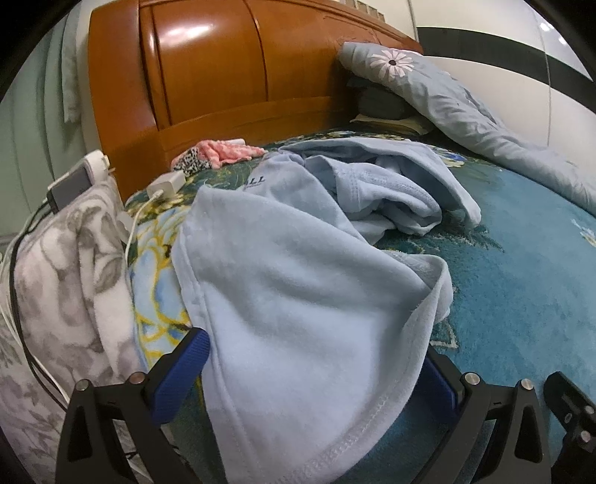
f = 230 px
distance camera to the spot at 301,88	20.6 in
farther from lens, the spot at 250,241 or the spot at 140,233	The spot at 140,233
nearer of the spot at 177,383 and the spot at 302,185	The spot at 177,383
